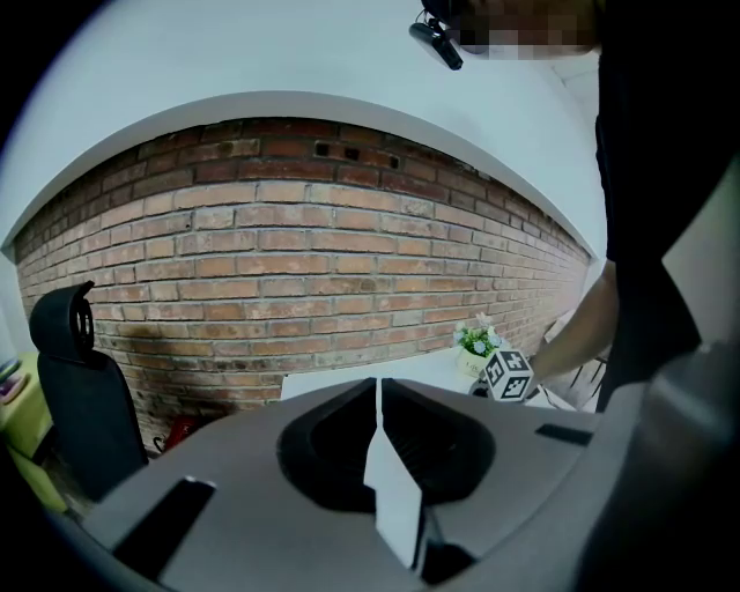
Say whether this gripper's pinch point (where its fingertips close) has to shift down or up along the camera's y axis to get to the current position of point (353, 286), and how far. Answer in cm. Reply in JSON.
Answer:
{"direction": "up", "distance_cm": 7.9}

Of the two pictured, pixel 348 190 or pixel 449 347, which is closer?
pixel 348 190

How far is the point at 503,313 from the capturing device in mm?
783

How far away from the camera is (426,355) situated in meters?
0.652

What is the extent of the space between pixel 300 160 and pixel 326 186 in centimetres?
9.6

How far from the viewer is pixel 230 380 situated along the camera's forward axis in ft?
1.429

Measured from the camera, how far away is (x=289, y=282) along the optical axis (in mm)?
425

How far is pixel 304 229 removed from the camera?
40.2 centimetres

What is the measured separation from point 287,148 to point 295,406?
1.689 ft

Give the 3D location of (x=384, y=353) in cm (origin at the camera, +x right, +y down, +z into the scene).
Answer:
(3.9, 20.2, 58.8)

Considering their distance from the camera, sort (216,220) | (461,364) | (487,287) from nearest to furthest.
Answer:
(216,220) → (461,364) → (487,287)

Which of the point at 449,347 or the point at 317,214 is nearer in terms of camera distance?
the point at 317,214

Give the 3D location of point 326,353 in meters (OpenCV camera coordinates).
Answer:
(-0.145, 0.180, 0.516)

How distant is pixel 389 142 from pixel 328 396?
575mm

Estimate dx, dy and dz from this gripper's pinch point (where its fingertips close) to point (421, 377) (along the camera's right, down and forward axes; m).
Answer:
(0.152, 0.219, 0.425)

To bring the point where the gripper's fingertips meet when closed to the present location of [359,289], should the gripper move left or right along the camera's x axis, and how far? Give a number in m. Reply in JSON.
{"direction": "left", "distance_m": 0.048}

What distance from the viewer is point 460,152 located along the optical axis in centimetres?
37.6

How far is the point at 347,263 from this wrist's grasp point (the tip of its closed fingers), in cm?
38.6

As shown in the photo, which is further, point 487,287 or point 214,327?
point 487,287

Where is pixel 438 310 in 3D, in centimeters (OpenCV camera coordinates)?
(24.0, 5.5, 61.5)

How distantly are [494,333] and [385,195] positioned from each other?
53.1 cm

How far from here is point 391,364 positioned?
1.929 ft

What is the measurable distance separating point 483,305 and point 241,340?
0.919 meters

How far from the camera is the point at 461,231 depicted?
554mm

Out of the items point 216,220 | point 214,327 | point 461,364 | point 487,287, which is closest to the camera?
point 216,220

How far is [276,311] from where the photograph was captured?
434mm

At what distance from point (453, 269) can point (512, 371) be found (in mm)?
411
